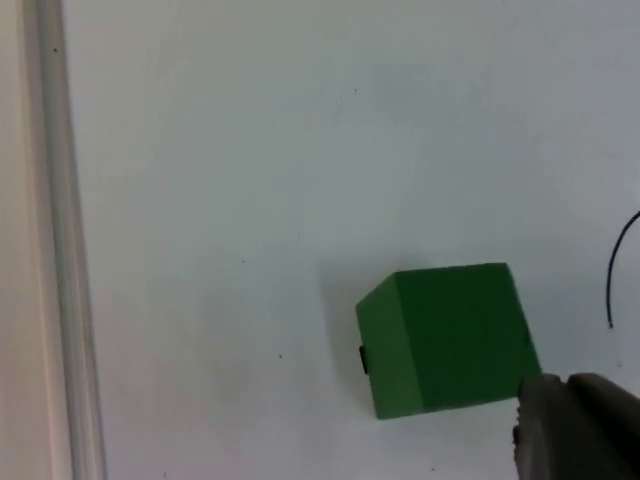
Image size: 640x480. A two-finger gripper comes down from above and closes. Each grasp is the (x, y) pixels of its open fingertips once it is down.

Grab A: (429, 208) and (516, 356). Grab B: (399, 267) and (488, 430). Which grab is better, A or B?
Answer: B

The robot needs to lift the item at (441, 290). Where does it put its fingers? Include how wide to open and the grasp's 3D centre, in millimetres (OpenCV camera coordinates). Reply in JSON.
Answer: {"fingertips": [[350, 271], [516, 412]], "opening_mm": 89, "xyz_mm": [45, 37, 256]}

